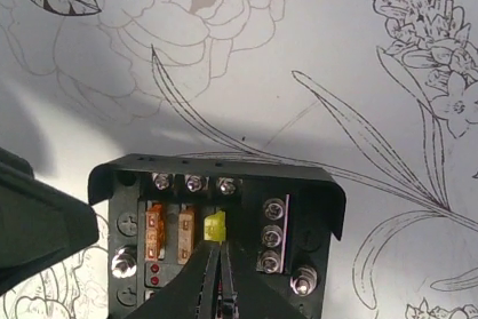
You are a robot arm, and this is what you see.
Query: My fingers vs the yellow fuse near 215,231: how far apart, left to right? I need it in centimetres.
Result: right 0.2 cm
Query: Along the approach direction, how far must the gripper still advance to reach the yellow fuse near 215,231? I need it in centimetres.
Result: about 1.0 cm
